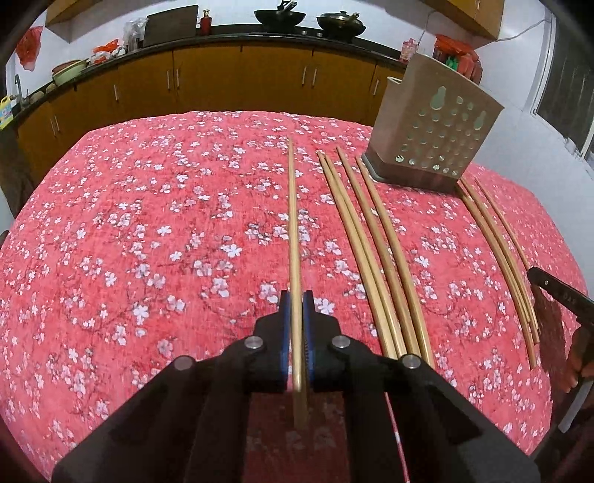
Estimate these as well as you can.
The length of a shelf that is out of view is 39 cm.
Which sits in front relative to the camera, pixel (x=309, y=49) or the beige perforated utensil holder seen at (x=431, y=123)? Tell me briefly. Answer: The beige perforated utensil holder seen at (x=431, y=123) is nearer the lens.
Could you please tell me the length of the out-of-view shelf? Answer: The out-of-view shelf is 39 cm long.
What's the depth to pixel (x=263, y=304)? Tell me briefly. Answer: It's 0.126 metres away.
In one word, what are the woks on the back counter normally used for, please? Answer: Cooking
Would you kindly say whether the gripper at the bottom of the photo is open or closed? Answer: The gripper is closed around a wooden stick.
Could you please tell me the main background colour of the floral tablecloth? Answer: Pinkish red
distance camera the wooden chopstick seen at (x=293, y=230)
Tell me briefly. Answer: Around 0.156 metres.
